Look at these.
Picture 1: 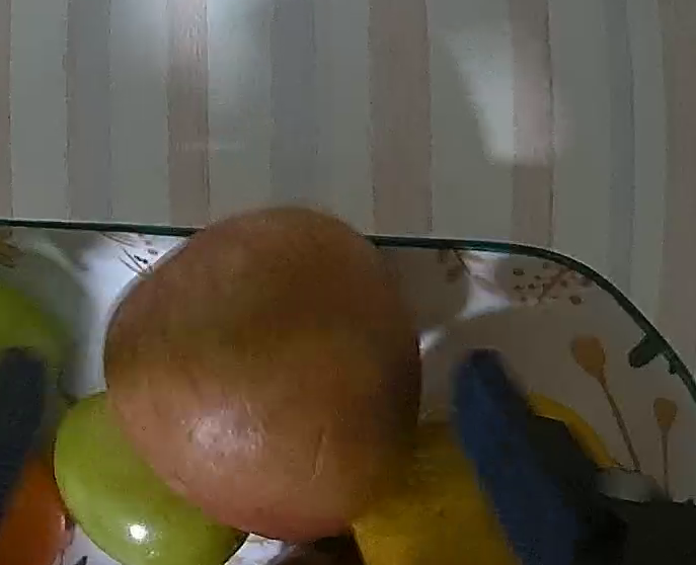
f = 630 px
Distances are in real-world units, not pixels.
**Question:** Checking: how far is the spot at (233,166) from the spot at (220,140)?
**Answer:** about 0.9 cm

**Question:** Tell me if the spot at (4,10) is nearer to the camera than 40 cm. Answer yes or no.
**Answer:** yes

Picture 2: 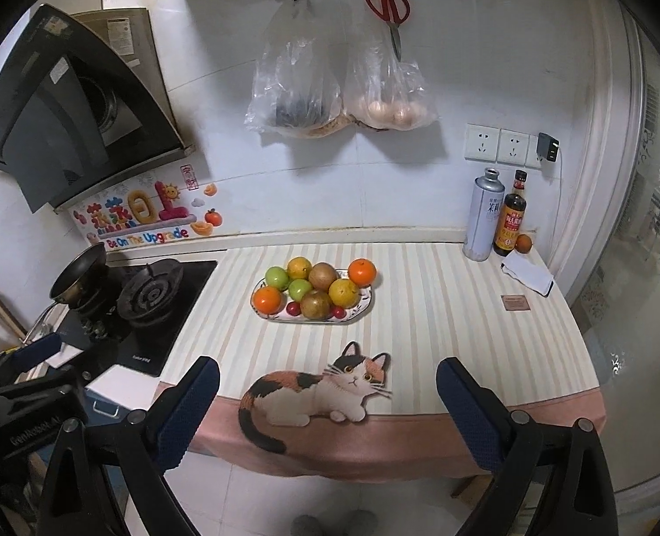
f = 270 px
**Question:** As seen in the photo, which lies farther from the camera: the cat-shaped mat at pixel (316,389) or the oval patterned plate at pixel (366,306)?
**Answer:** the oval patterned plate

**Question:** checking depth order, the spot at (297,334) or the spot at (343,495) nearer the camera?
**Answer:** the spot at (297,334)

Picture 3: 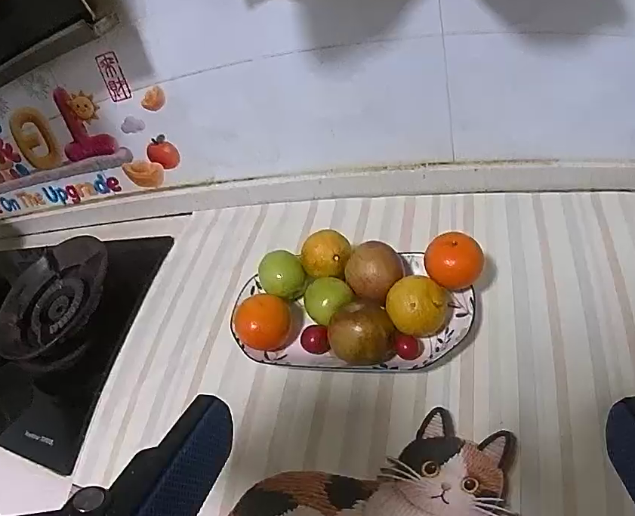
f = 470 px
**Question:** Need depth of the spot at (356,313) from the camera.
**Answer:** about 45.0 cm

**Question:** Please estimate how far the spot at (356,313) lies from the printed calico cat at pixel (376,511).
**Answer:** about 18.9 cm

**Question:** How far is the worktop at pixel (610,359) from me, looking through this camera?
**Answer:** about 39.7 cm

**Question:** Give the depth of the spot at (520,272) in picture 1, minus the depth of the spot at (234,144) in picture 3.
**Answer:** -53.1 cm

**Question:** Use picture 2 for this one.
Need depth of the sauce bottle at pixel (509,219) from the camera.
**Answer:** about 58.3 cm

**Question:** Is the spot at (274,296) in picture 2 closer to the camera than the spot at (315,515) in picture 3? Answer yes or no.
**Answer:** no

